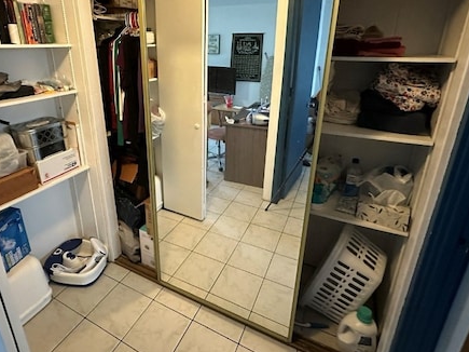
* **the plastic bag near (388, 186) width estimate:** 0.21 m
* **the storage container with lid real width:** 0.22 m
